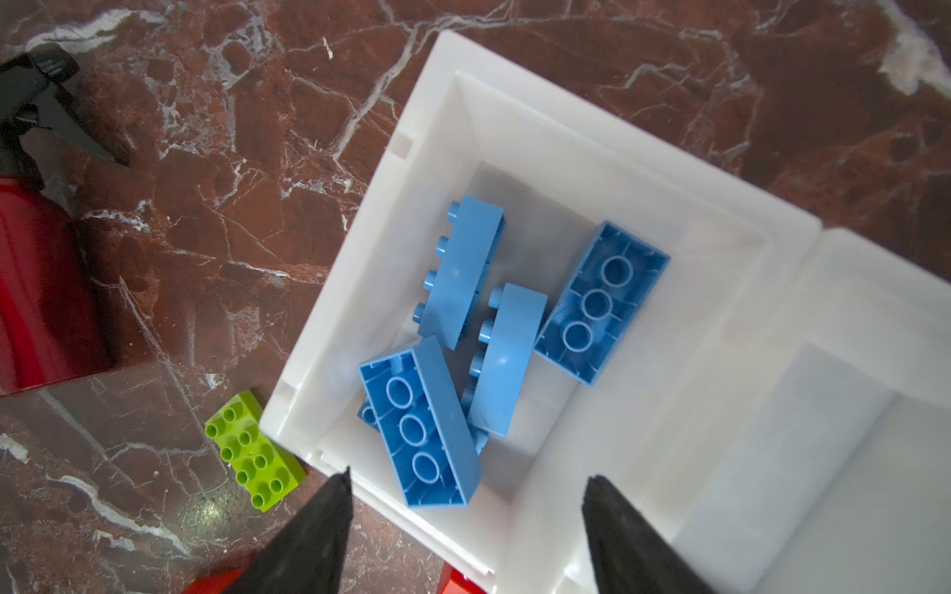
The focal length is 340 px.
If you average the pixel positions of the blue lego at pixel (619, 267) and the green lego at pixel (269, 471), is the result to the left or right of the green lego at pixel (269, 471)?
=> right
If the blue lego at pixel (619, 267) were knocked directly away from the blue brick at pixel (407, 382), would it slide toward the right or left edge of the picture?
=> right
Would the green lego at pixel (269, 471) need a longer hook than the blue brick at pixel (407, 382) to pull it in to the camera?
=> yes
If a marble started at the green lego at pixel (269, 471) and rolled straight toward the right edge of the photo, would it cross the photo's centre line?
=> yes
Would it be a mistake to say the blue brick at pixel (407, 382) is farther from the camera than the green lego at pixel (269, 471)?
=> yes
